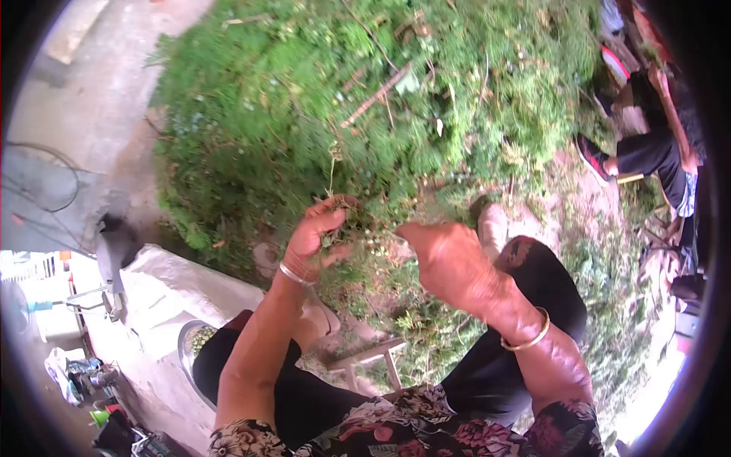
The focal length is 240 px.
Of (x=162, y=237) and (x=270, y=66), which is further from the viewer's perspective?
(x=162, y=237)

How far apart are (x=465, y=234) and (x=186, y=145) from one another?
79.1 cm

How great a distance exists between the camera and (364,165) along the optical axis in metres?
0.59

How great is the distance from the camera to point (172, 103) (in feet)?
1.75

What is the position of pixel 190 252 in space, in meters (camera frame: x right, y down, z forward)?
(-0.677, 0.138, 0.779)

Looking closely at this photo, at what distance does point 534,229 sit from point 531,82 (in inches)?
17.32

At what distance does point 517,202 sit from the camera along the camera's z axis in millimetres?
593

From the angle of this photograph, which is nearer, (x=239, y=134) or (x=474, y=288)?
(x=474, y=288)

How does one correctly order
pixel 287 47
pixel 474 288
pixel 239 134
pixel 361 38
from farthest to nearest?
pixel 239 134 > pixel 287 47 > pixel 361 38 > pixel 474 288

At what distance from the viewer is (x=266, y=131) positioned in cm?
51.6

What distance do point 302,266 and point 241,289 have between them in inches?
18.88

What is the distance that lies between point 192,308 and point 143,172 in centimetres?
79.5

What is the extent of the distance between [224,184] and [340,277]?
1.531 feet

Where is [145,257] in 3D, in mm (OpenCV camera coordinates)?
(-773, 141, 594)

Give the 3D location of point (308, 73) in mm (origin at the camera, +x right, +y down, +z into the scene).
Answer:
(-110, -337, 458)

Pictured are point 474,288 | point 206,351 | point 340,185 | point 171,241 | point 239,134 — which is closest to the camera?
point 474,288

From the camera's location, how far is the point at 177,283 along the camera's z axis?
0.57 m

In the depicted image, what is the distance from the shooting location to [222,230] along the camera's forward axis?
2.286ft

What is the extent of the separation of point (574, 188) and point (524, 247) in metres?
0.51

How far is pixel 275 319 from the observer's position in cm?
27.1

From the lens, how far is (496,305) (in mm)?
174

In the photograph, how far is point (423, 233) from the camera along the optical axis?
0.21m

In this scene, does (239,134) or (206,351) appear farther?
(239,134)
